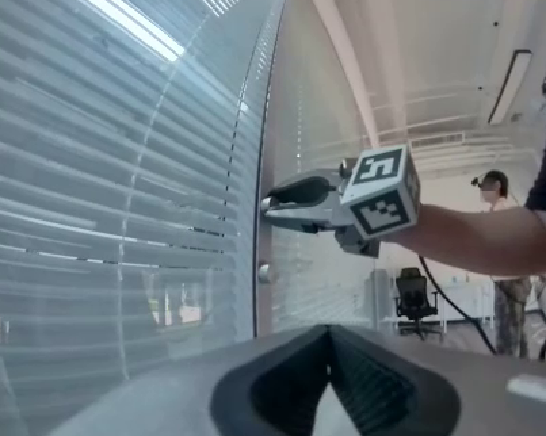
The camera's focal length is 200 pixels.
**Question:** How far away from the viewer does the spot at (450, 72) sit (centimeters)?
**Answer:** 158.0

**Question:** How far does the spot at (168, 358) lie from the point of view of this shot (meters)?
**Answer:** 0.183

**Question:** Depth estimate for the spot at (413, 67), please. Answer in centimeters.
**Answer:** 173.0

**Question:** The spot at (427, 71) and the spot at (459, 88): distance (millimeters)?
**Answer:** 580

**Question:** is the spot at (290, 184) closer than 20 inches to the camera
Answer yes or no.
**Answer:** Yes

